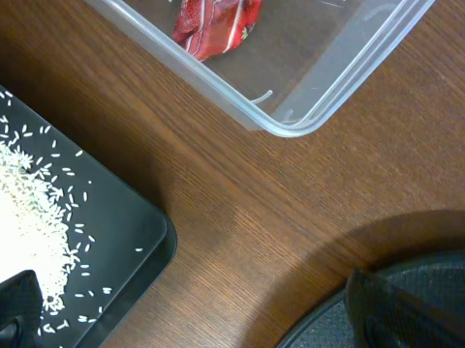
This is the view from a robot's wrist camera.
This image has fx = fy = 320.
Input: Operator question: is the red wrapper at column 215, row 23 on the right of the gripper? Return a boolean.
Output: True
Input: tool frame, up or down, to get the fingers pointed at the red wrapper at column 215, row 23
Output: Up.
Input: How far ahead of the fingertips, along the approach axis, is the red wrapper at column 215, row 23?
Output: 16.9 cm.
